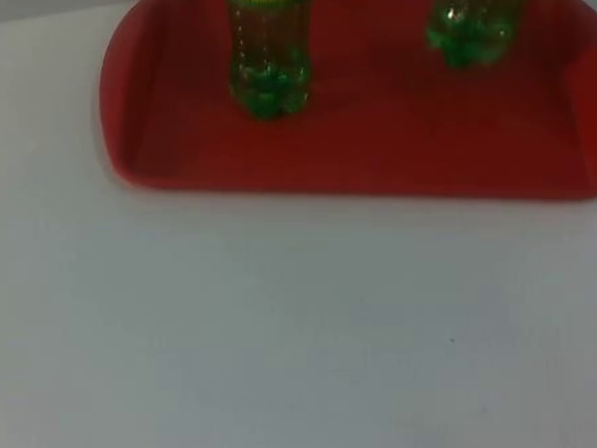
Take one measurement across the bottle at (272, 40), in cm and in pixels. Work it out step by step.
Actual span ≈ 5.2 cm
Edges: (233, 40), (307, 40)
Span in the image = 307 - 233 = 74 px
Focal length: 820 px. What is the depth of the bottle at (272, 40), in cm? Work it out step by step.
Depth = focal length · actual span / span in the image = 820 · 5.2 / 74 = 57.6 cm
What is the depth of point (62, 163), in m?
0.601
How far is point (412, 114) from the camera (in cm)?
61.5
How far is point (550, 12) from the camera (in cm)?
67.6
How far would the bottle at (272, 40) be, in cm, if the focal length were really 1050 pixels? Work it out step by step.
Depth = focal length · actual span / span in the image = 1050 · 5.2 / 74 = 73.8 cm
